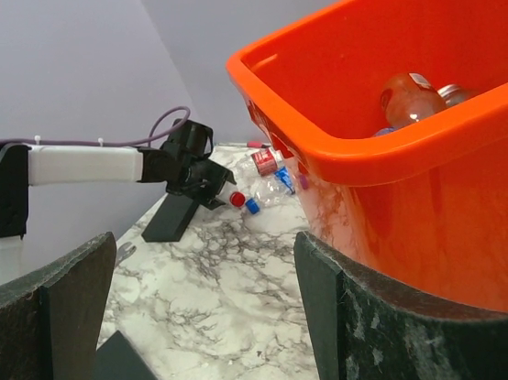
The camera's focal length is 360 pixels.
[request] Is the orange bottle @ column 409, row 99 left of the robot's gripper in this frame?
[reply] No.
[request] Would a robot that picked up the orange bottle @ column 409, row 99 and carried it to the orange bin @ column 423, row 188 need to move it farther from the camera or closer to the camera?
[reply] Closer.
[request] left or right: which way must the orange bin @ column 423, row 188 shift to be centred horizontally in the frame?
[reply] Left.
